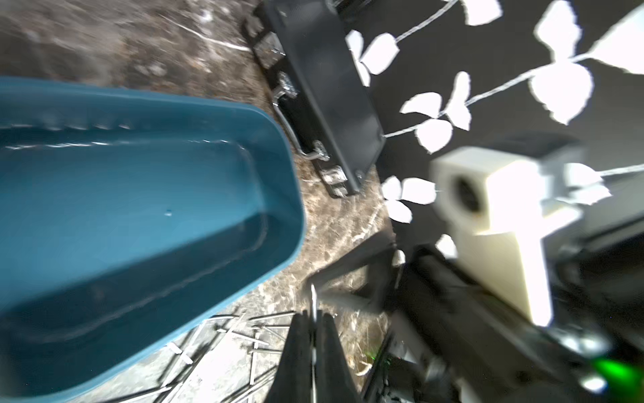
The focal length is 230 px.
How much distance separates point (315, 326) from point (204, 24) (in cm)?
34.6

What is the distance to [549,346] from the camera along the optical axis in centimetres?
10.0

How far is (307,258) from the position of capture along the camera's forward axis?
362 mm

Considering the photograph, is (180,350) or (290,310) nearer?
(180,350)

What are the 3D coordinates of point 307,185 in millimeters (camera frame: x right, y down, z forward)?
(-15, -16, 387)

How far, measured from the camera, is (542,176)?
0.091 meters

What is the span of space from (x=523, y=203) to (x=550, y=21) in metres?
0.557

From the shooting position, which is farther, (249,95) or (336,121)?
(336,121)

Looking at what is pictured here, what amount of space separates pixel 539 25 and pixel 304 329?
64.2cm

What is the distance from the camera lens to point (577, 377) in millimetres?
89

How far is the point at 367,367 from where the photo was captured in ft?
1.440

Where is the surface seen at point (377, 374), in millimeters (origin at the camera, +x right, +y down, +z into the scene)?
(121, 328, 444)

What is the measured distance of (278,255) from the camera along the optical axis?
0.843 ft

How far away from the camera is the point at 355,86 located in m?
0.438

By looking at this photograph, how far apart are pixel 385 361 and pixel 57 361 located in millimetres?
499

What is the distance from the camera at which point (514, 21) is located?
0.439m

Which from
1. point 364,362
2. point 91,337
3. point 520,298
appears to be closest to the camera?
point 520,298
